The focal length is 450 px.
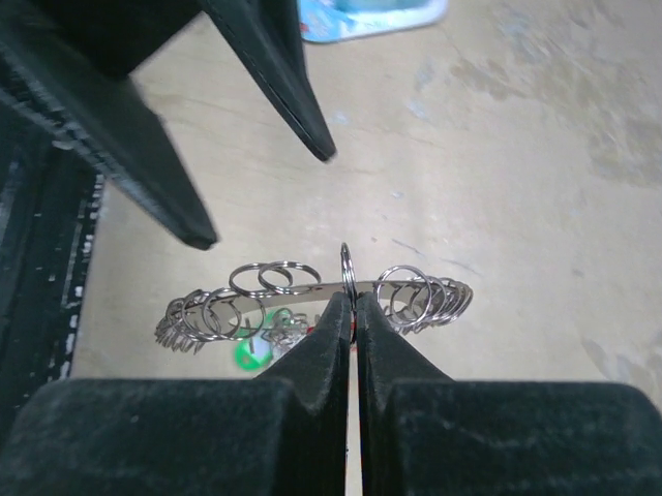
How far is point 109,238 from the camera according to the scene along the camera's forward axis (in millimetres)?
335

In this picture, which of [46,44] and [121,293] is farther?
[121,293]

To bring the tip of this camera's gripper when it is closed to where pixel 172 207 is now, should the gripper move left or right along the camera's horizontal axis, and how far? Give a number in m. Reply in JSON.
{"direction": "left", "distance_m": 0.050}

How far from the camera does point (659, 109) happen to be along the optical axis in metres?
0.409

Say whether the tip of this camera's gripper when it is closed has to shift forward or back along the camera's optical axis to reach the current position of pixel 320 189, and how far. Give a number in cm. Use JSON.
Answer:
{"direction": "forward", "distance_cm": 20.9}

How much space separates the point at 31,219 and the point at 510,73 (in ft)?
1.363

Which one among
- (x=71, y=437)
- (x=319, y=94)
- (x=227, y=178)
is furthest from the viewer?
(x=319, y=94)

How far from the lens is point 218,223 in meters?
0.343

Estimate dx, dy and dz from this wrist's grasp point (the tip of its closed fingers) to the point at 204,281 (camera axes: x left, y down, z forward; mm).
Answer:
(98, 6, 178)

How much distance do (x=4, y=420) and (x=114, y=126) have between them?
0.258 metres

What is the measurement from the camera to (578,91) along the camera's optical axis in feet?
1.345

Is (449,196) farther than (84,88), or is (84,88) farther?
(449,196)

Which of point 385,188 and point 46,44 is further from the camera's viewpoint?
point 385,188

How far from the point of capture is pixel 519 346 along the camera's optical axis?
0.321 metres

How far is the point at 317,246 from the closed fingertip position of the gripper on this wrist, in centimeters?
19.3

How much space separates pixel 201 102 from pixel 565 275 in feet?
1.075

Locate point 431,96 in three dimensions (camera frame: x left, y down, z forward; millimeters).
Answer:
(-90, -135, 397)

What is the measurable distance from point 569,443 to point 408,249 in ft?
1.040

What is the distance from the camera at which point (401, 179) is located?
36.5 cm

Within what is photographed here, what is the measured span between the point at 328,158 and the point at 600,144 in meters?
0.368

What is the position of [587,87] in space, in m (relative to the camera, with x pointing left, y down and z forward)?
(-0.244, -0.153, 0.412)

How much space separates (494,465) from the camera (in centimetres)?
2.9

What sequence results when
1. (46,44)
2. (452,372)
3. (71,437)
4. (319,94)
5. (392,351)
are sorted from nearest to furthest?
1. (71,437)
2. (392,351)
3. (46,44)
4. (452,372)
5. (319,94)

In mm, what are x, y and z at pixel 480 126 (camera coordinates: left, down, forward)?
(-132, -107, 389)

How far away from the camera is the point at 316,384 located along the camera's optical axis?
75 mm

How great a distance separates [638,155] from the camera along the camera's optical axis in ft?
1.272

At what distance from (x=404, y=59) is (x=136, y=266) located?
0.951 ft
